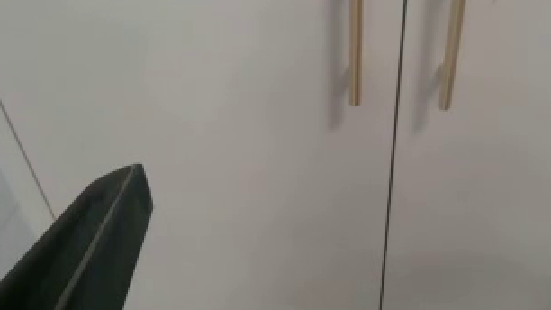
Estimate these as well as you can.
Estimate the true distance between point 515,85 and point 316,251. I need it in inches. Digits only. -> 11.9
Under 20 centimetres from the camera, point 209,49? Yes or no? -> no
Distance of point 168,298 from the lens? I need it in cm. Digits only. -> 78.8
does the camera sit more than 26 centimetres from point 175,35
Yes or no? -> yes
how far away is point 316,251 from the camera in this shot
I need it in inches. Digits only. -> 27.2
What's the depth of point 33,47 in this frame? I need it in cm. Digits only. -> 55.0
